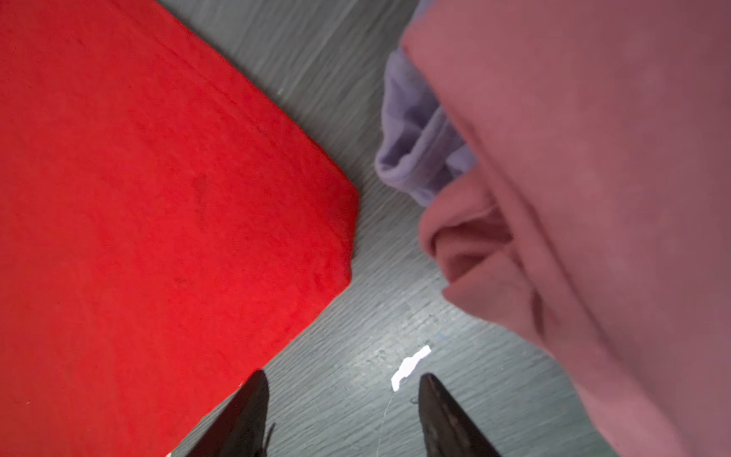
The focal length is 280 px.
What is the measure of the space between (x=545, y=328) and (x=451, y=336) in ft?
0.21

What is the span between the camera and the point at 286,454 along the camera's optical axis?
0.20 meters

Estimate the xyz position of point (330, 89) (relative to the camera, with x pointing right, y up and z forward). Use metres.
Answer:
(-0.016, 0.057, 0.121)

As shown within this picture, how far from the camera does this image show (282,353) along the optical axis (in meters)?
0.17

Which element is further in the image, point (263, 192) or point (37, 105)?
point (37, 105)

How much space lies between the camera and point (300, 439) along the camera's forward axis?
189 millimetres

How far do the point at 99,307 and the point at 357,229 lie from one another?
0.727 feet

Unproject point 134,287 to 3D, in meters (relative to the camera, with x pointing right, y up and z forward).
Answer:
(-0.164, -0.039, 0.189)

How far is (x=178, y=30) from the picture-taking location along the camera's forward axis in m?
0.13

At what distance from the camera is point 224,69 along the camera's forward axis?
0.13m

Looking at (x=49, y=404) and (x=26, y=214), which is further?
(x=49, y=404)

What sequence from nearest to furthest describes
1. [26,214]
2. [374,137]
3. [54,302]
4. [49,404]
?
[374,137], [26,214], [54,302], [49,404]

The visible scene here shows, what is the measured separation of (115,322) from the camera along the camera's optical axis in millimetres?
205

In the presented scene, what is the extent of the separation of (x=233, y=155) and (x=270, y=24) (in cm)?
5.9

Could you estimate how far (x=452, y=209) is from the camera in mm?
78

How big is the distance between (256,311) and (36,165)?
0.19m

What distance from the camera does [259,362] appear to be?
6.93 inches
